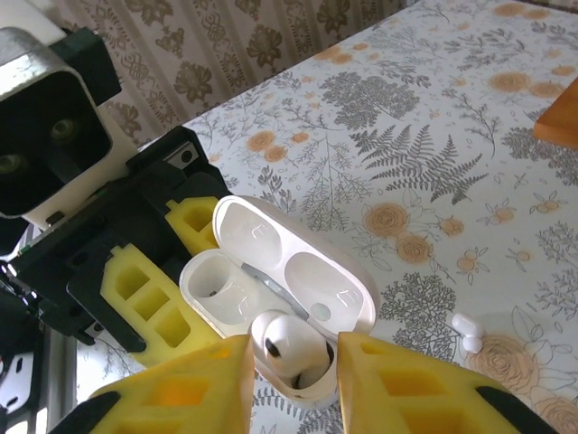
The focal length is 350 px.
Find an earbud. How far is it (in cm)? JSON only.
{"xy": [295, 350], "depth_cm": 8.8}
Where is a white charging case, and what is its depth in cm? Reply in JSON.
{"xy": [336, 289], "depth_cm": 10.0}
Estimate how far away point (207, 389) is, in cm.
6.8
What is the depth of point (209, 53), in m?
0.595
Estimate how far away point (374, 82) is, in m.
0.484
